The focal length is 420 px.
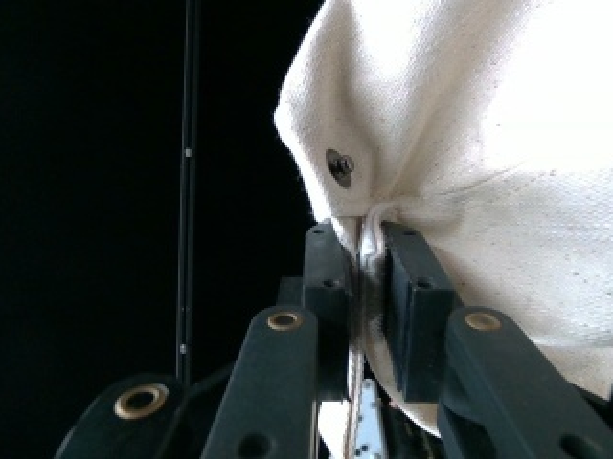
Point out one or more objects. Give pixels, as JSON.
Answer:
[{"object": "small metal eyelet", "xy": [338, 165]}]

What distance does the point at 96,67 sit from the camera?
110.1 centimetres

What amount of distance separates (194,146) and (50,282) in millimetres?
517

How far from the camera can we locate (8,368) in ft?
3.592

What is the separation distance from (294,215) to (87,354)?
687mm

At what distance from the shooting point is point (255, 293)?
1.262 m

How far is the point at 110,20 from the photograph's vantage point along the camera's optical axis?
3.608ft

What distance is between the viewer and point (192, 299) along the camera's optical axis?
47.64 inches

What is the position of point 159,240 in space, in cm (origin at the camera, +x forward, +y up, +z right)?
(117.7, -2.9, -40.6)

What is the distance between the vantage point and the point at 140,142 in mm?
1144

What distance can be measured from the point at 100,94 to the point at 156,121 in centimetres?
14.8

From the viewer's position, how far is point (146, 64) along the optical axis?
113.0cm

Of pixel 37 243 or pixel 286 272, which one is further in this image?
pixel 286 272

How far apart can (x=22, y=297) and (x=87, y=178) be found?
344mm

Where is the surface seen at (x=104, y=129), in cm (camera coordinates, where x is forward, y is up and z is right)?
(111.6, 26.5, -53.1)

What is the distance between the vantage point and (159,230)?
117.5 cm
